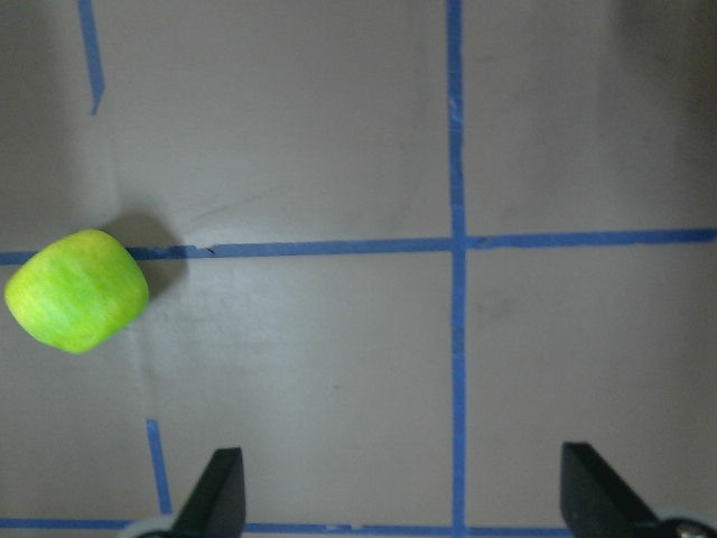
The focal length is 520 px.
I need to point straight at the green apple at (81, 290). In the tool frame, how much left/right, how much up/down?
left 18.7 centimetres, up 2.6 centimetres
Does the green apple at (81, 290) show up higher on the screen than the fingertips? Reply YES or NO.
YES
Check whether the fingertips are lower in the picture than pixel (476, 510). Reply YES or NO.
NO
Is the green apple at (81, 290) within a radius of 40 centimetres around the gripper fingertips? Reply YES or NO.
YES
